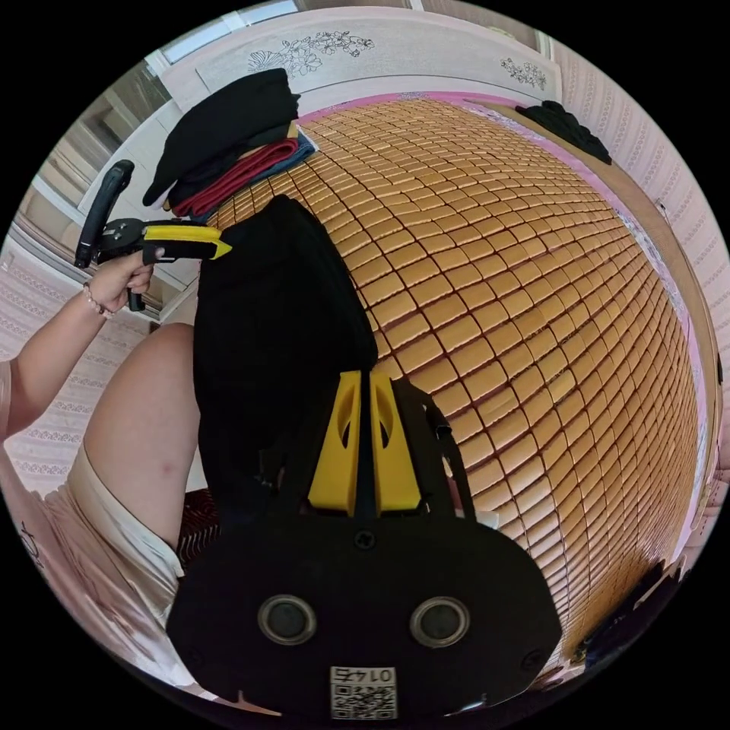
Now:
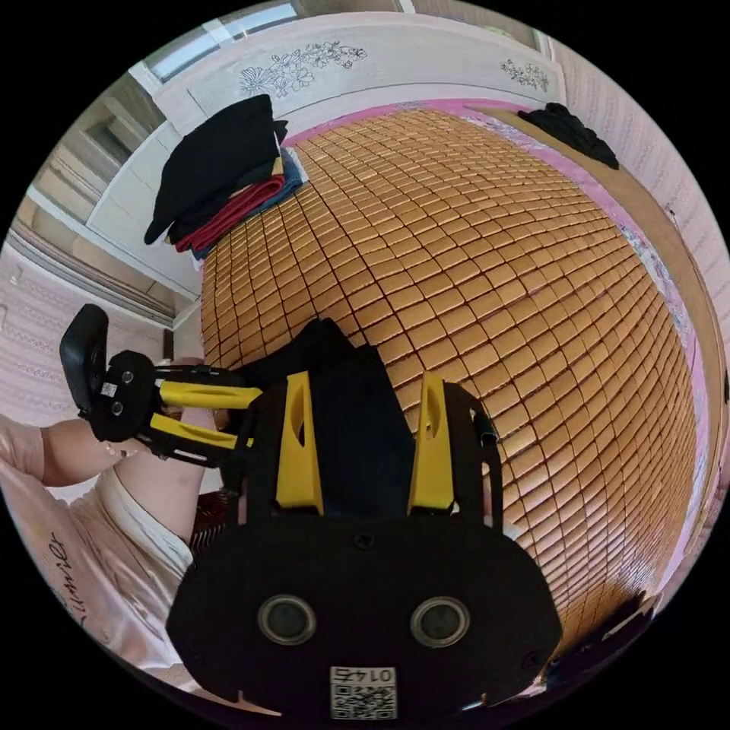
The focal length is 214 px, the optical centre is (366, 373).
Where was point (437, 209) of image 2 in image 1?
[454, 175]
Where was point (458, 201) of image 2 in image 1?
[473, 171]
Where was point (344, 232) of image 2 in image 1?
[365, 189]
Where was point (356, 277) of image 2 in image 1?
[382, 225]
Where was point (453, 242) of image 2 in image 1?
[475, 201]
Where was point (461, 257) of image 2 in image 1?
[484, 214]
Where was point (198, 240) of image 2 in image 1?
[200, 203]
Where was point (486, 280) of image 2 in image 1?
[510, 235]
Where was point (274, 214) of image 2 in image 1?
[284, 178]
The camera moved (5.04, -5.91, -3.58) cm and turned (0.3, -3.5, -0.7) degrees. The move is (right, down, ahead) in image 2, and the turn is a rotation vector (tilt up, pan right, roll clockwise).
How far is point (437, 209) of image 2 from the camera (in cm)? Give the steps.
Same point in image 1: (454, 175)
Lens distortion: too large to triangulate
Depth ≈ 26.7 cm
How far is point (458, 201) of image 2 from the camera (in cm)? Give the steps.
Same point in image 1: (473, 171)
Lens distortion: too large to triangulate
Depth ≈ 26.3 cm
